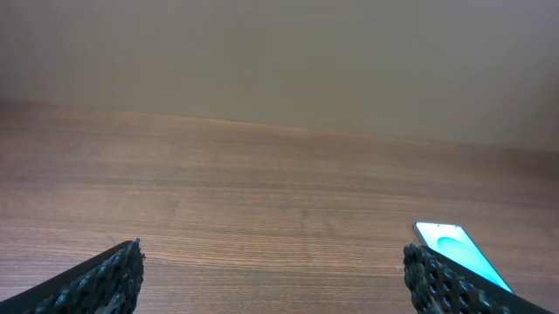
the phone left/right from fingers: 8.6 in right
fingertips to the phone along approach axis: 8.5 in
